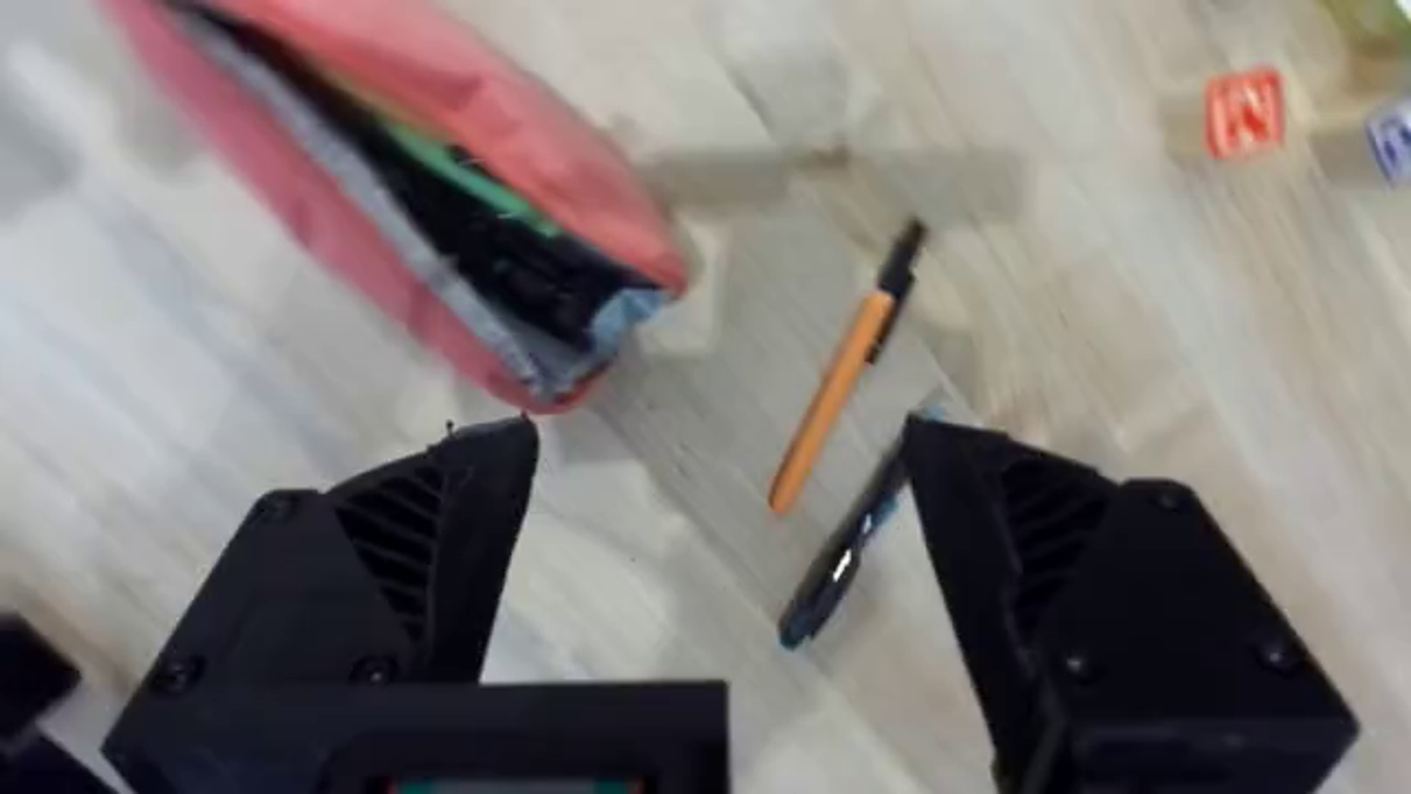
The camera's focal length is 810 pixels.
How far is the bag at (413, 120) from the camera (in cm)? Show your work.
True size ≈ 9.4 cm
Edges: (306, 245), (482, 42)
Size in the image = sqrt((482 - 306)^2 + (245 - 42)^2) = 269 px
Depth = focal length * true size / size in the image = 810 * 9.4 / 269 = 28.3 cm
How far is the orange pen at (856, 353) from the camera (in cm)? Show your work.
True size ≈ 14.1 cm
Edges: (772, 507), (925, 229)
Size in the image = sqrt((925 - 772)^2 + (507 - 229)^2) = 317 px
Depth = focal length * true size / size in the image = 810 * 14.1 / 317 = 36.0 cm
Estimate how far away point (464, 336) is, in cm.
26.9
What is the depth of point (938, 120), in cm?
33.8
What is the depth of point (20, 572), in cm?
37.1
